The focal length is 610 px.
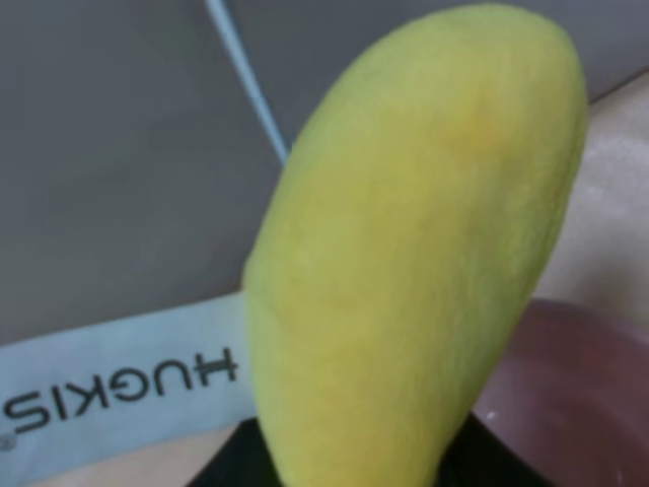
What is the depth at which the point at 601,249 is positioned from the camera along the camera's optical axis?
28.4cm

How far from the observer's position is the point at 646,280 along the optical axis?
10.76 inches

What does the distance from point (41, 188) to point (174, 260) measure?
7.7 centimetres

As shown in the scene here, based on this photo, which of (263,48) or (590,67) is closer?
(263,48)

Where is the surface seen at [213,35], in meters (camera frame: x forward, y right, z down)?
(0.220, -0.039, -0.073)

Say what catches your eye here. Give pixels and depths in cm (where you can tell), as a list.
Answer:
- banana [405,264]
- pink bowl [579,397]: 25.3 cm

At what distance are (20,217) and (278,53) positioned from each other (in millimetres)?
131

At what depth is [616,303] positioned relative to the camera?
0.27m

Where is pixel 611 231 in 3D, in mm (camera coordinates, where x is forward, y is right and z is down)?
(286, 132, -4)

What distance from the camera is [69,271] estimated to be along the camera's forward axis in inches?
11.95

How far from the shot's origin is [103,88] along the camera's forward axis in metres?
0.22

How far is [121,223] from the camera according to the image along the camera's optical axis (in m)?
0.28

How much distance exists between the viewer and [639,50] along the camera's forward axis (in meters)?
0.32

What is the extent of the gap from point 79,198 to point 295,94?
10.2 centimetres

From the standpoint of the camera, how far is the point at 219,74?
0.24m

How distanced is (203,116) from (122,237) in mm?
81

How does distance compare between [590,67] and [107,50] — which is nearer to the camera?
[107,50]
